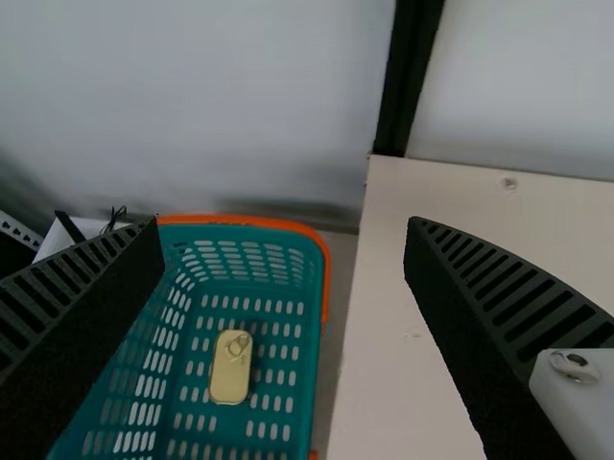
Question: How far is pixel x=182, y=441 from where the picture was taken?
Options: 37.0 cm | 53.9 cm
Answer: 53.9 cm

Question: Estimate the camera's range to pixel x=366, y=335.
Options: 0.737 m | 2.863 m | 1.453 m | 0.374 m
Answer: 0.374 m

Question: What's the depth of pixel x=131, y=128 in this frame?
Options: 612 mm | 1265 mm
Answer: 612 mm

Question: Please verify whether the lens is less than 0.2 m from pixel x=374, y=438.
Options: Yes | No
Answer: No

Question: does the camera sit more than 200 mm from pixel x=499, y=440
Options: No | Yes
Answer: No

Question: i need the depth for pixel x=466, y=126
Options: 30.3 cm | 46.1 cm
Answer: 46.1 cm

